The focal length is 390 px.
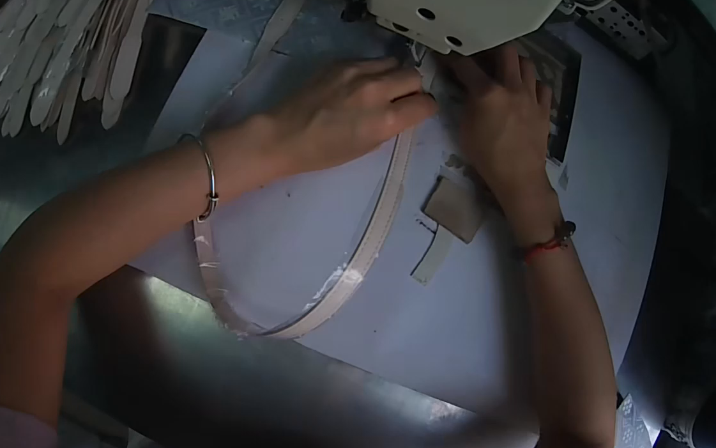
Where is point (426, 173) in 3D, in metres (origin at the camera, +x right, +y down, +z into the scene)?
(0.058, -0.043, 0.326)

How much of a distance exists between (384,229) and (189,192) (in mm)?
132

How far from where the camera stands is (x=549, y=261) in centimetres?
27.2

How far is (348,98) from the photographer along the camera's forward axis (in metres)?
0.250

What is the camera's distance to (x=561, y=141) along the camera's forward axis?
339mm

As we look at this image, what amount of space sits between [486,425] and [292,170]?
28.7 cm

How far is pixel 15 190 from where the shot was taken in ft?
0.918

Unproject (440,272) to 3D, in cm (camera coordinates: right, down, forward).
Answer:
(6.8, 3.8, 31.7)

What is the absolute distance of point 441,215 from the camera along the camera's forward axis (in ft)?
1.060

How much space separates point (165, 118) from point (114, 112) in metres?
0.056

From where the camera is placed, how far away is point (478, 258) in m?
0.325

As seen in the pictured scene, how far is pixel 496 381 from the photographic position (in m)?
0.322

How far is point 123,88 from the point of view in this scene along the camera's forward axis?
0.294m

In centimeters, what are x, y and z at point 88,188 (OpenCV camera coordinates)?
(-18.0, -2.9, 22.1)

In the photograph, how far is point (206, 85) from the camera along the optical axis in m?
0.303
